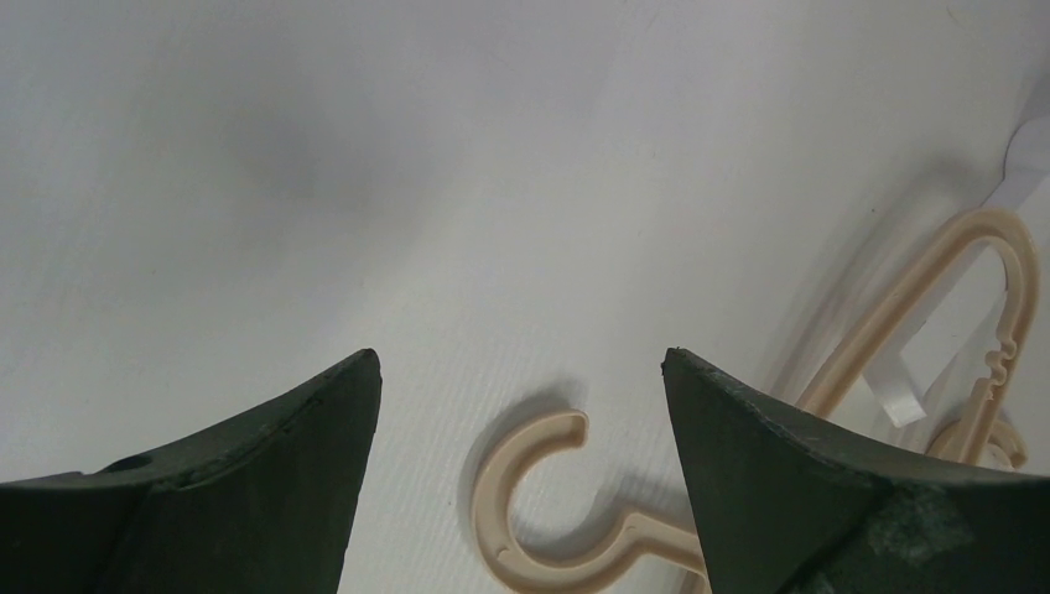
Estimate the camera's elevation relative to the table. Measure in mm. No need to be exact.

199 mm

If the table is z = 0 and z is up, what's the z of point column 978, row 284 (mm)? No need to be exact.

17 mm

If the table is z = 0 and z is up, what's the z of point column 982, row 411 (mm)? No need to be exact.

19 mm

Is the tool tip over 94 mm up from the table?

nope

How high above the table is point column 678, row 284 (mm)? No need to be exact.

0 mm

